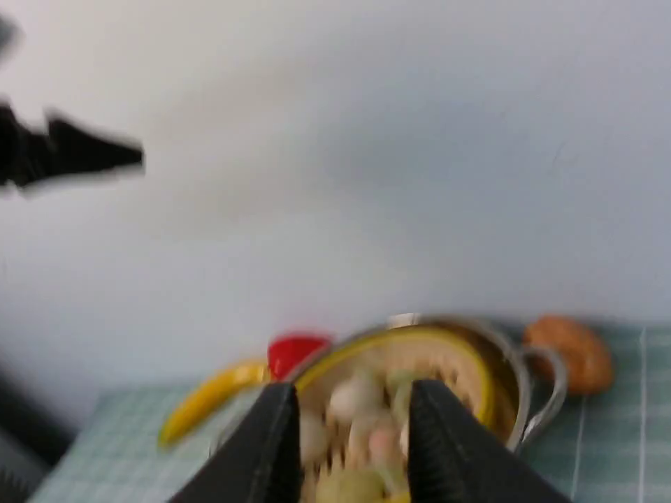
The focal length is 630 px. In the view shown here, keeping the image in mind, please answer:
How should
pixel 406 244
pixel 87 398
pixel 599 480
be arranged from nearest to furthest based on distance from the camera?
1. pixel 599 480
2. pixel 406 244
3. pixel 87 398

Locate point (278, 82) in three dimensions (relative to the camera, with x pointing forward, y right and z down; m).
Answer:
(0.528, -0.047, -0.140)

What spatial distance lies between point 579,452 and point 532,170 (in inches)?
8.54

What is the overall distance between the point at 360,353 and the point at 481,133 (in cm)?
22.3

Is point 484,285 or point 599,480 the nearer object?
point 599,480

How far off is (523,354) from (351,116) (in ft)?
0.774

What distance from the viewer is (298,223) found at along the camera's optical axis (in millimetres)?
617

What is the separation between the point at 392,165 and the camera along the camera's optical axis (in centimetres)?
54.1

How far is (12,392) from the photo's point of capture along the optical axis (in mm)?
1136

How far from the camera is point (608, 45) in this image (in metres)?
0.436

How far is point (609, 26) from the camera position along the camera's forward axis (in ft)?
1.403

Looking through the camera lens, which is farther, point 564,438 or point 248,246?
point 248,246

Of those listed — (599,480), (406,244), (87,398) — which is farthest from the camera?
(87,398)

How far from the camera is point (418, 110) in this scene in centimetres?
50.4

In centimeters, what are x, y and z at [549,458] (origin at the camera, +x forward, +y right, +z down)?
(48.0, 16.2, 15.7)

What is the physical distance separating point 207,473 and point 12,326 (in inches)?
39.16

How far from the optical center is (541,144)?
1.603ft

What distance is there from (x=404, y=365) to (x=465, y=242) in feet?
0.401

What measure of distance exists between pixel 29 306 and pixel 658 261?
0.794 meters

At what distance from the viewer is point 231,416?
76.2 cm

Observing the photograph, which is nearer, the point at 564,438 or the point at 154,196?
the point at 564,438

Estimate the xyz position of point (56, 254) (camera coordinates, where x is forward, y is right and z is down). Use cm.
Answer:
(78.5, -34.5, 0.4)

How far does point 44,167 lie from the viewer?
1.314ft
